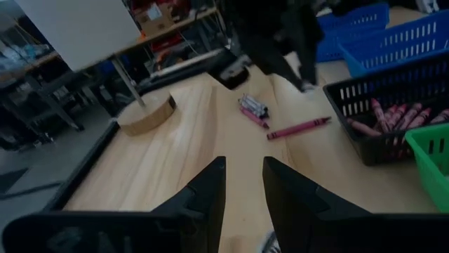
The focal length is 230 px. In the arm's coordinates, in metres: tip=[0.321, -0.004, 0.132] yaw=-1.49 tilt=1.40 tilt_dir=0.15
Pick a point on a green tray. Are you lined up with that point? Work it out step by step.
Green tray: at (428, 139)
Going straight down, the gripper lands: below the picture
Error right in the picture ≈ 0.135 m
Error up in the picture ≈ 0.070 m
Picture right, in the arm's axes = (cos(yaw), sin(yaw)) = (cos(-1.49), sin(-1.49)) = (0.081, -0.997)
Picture up, in the arm's axes = (-sin(yaw), cos(yaw)) = (0.997, 0.081)
Move = error right · picture right + error up · picture up = 0.135 · (0.081, -0.997) + 0.070 · (0.997, 0.081) = (0.081, -0.129) m
New position = tip + move = (0.321, -0.004) + (0.081, -0.129) = (0.402, -0.133) m
Distance to move = √(0.081² + (-0.129)²) = 0.152 m
Lined up (within 0.02 m)? 0.152 ≥ 0.02, so no
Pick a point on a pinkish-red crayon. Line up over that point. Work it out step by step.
Pinkish-red crayon: at (247, 112)
Going straight down, the gripper lands: below the picture
Error right in the picture ≈ -0.013 m
Error up in the picture ≈ 0.275 m
Picture right, in the arm's axes = (cos(yaw), sin(yaw)) = (cos(-1.49), sin(-1.49)) = (0.081, -0.997)
Picture up, in the arm's axes = (-sin(yaw), cos(yaw)) = (0.997, 0.081)
Move = error right · picture right + error up · picture up = -0.013 · (0.081, -0.997) + 0.275 · (0.997, 0.081) = (0.273, 0.035) m
New position = tip + move = (0.321, -0.004) + (0.273, 0.035) = (0.594, 0.031) m
Distance to move = √(0.273² + 0.035²) = 0.275 m
Already lined up (within 0.02 m)? 0.275 ≥ 0.02, so no
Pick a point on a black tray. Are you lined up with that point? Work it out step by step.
Black tray: at (414, 83)
Going straight down, the gripper lands: below the picture
Error right in the picture ≈ 0.194 m
Error up in the picture ≈ 0.175 m
Picture right, in the arm's axes = (cos(yaw), sin(yaw)) = (cos(-1.49), sin(-1.49)) = (0.081, -0.997)
Picture up, in the arm's axes = (-sin(yaw), cos(yaw)) = (0.997, 0.081)
Move = error right · picture right + error up · picture up = 0.194 · (0.081, -0.997) + 0.175 · (0.997, 0.081) = (0.190, -0.179) m
New position = tip + move = (0.321, -0.004) + (0.190, -0.179) = (0.511, -0.183) m
Distance to move = √(0.190² + (-0.179)²) = 0.261 m
Lined up (within 0.02 m)? 0.261 ≥ 0.02, so no
